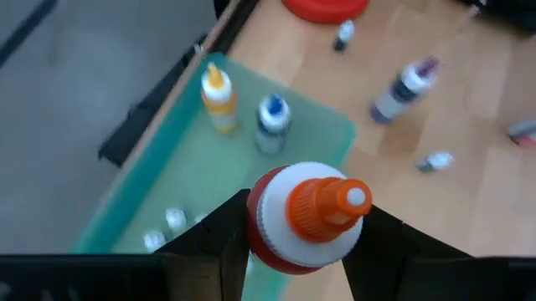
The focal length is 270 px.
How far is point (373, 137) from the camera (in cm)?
35.6
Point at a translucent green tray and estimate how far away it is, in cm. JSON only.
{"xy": [194, 159], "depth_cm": 32.9}
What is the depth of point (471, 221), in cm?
33.2
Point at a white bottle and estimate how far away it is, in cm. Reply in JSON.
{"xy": [274, 115], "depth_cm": 25.4}
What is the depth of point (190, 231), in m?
0.07
